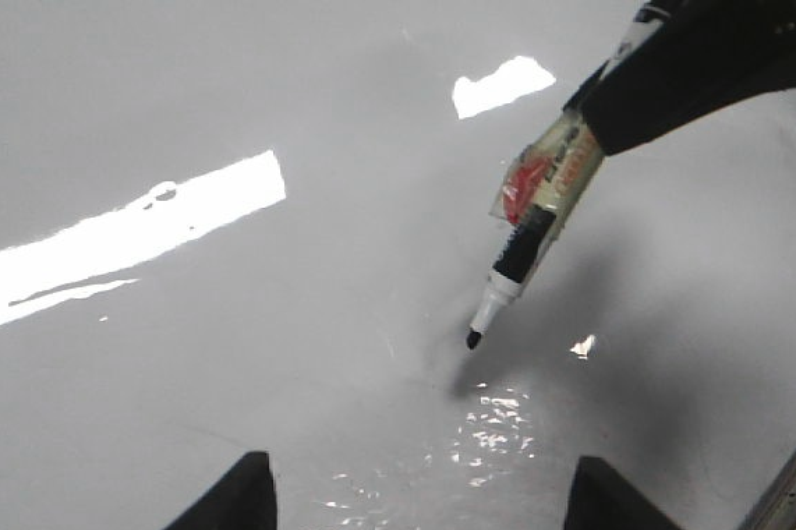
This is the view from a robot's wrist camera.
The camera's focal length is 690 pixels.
1. Is the uncapped marker @ <522, 244> on the left or right of the gripper as seen in the photo?
right
2. How far does the uncapped marker @ <522, 244> lie from the point of view of this shot? Measure in centimetres.
~24.2 cm
